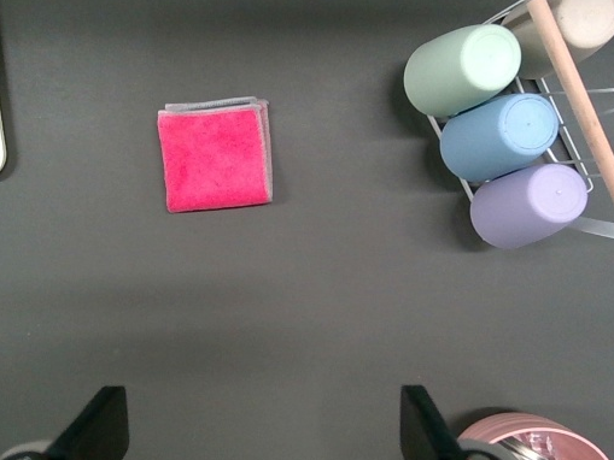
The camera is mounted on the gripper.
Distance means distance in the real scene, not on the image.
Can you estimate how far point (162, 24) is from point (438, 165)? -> 36 cm
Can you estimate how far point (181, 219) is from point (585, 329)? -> 52 cm
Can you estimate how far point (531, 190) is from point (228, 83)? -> 34 cm
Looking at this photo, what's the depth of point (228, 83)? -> 54 cm
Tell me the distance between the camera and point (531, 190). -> 41 cm
